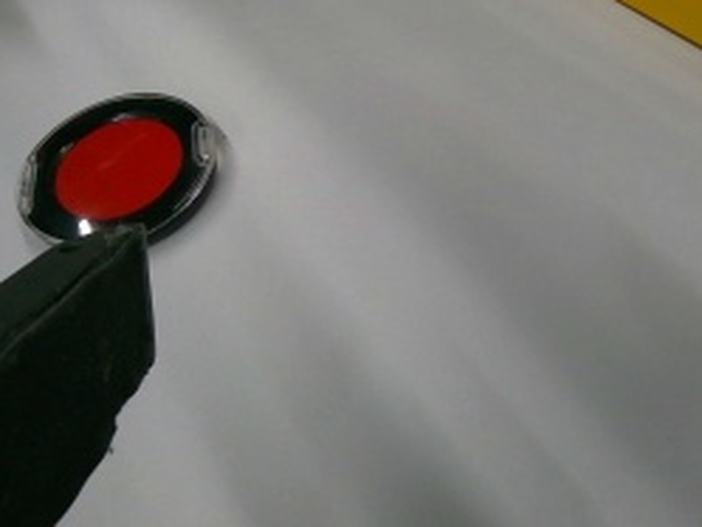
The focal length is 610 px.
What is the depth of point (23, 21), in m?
0.254
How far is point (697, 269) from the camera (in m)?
0.162
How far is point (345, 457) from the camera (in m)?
0.141
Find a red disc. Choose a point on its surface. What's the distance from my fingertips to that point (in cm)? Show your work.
Where the fingertips would meet: pixel (435, 244), depth ≈ 11.2 cm
Red disc: pixel (122, 164), depth ≈ 19.0 cm
Forward = object depth - fingertip depth = 19.0 - 11.2 = 7.8 cm
Right of the fingertips ≈ -9.1 cm
Down from the fingertips ≈ -1.9 cm
Distance = √(forward² + right² + down²) = √(7.8² + (-9.1)² + (-1.9)²) = 12.1 cm
